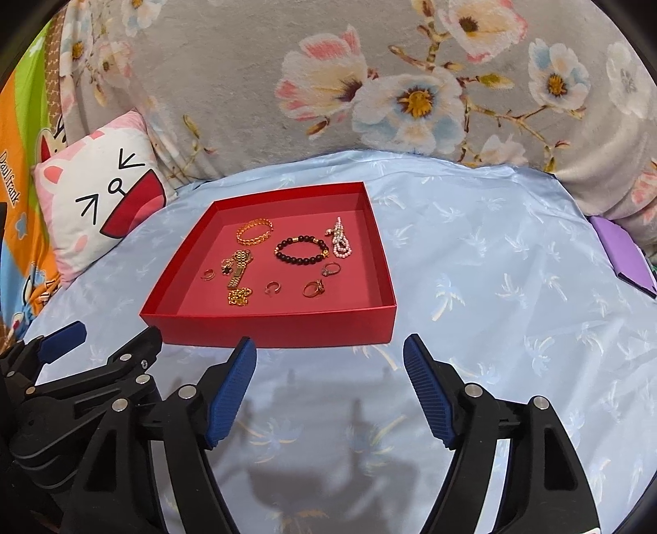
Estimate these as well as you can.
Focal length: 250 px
**Tell me the depth offset from point (x=392, y=421) to point (x=491, y=321). Measure in centimetres.**
The gap is 5.2 cm.

**Estimate depth: point (x=402, y=232). Measure in centimetres.**
The depth is 33.4 cm.

**Estimate depth: point (x=415, y=218). Measure in centimetres.**
I'd estimate 35.1 cm.

**Looking at this photo, what's the depth of point (x=439, y=196) in centimetres?**
The depth is 36.7 cm.

**What's the z-distance of point (x=183, y=371) from the camera in centimetres?**
I'd estimate 20.6 cm.

